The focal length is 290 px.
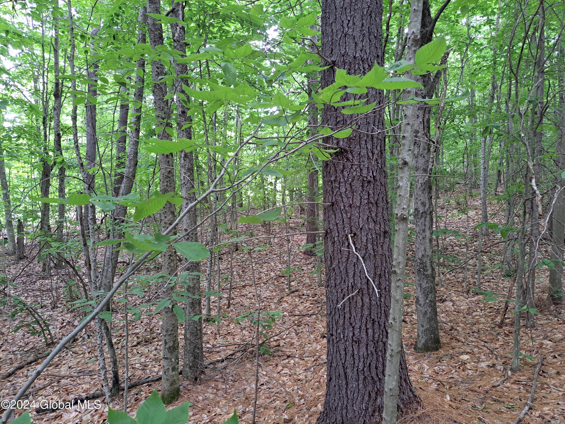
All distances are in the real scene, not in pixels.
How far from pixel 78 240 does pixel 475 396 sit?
6.68 m

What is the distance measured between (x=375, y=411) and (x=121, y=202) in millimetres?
2237

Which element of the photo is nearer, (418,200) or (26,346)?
(418,200)

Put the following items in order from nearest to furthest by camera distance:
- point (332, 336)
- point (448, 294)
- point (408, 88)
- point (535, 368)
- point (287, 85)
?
point (408, 88) → point (332, 336) → point (535, 368) → point (287, 85) → point (448, 294)

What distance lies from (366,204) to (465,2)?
1.67m

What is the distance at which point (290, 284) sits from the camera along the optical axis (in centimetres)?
730

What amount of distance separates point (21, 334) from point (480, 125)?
8663mm

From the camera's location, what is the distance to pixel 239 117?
5.98m

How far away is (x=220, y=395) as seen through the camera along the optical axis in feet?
12.2

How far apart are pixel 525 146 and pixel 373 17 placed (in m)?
2.00

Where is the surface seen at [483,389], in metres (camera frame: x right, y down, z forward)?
(2.15, 1.89, 3.09)

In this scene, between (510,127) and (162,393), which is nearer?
(162,393)

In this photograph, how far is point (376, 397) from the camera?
2115mm

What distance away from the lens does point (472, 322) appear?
195 inches

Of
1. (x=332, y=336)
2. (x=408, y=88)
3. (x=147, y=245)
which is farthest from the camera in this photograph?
(x=332, y=336)

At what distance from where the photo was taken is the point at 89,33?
175 inches

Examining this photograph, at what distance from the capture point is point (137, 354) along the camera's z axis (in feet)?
16.2

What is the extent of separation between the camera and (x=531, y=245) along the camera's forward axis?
3281 millimetres

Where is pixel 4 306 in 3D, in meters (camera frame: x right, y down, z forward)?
(-4.57, 1.56, 4.75)

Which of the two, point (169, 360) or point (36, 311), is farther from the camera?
point (36, 311)

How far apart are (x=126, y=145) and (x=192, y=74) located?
7059 mm

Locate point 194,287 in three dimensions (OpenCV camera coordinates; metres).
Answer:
(-1.15, 0.97, 3.75)

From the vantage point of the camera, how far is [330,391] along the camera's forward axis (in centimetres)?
226
